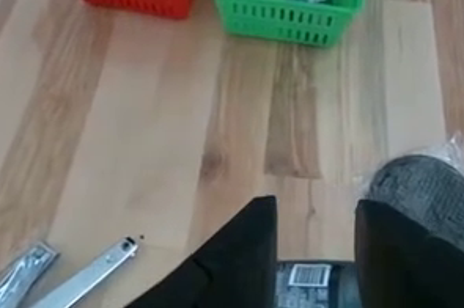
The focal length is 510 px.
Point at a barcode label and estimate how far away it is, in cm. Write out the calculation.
Location: (310, 275)
Edge pixels: (290, 275), (329, 275)
Span in the image = 329 − 290 = 39 px
Real span ≈ 2.2 cm
Depth = focal length × real span ÷ span in the image = 510 × 2.2 ÷ 39 = 28.8 cm
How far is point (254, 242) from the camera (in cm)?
8.0
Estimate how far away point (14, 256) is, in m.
0.313
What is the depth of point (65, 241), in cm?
32.0
